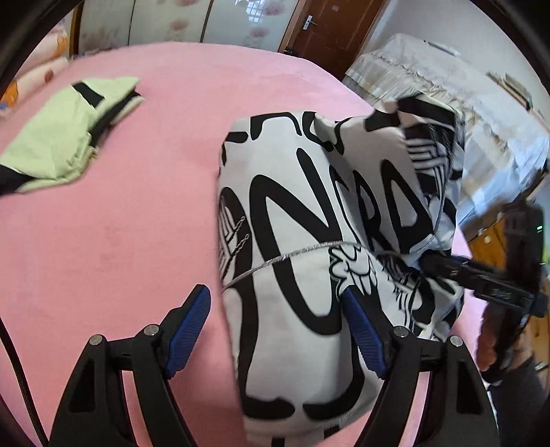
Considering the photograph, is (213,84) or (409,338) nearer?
(409,338)

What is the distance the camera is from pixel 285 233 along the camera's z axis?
0.433 ft

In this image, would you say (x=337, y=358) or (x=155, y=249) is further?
(x=155, y=249)

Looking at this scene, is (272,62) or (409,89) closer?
(272,62)

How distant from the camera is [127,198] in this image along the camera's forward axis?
18.2 centimetres

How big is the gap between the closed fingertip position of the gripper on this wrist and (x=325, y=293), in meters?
0.034

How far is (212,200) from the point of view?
0.212 meters

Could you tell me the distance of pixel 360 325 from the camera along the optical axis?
8.4 cm

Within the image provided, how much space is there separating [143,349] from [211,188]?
0.190 m

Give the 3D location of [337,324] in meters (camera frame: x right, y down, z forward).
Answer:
(0.034, 0.049, 0.103)

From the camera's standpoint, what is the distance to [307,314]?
10.4 centimetres

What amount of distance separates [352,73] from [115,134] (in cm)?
171.6

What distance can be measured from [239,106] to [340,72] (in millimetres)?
2678

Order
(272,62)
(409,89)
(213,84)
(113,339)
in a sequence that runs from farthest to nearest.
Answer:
1. (409,89)
2. (272,62)
3. (213,84)
4. (113,339)

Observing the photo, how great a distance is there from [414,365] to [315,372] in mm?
54

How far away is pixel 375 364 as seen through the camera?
6.2cm

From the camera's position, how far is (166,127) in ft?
0.854

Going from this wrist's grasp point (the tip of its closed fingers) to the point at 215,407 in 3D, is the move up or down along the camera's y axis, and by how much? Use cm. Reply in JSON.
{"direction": "down", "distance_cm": 9.2}

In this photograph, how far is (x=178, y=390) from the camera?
0.109 meters

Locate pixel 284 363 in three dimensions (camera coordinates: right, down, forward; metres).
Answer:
(0.005, 0.066, 0.092)

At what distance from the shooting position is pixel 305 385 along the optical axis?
8.4 cm

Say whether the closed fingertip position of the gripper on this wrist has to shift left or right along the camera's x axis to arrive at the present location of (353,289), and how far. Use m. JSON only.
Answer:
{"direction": "right", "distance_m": 0.042}

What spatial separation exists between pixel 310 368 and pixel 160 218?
0.179 m

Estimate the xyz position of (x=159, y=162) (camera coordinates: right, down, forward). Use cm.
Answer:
(-14.1, -8.8, 22.1)

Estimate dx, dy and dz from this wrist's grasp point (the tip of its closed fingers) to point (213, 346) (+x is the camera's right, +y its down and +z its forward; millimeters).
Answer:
(-46, 50, 8)

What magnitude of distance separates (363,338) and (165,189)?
22.0cm

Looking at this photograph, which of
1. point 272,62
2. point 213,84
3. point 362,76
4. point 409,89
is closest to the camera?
point 213,84
